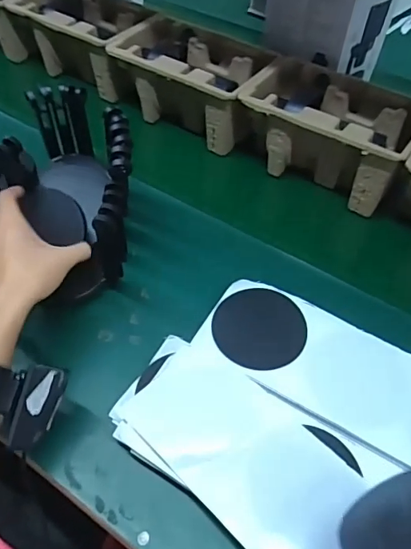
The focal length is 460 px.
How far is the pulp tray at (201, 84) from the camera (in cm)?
70.7
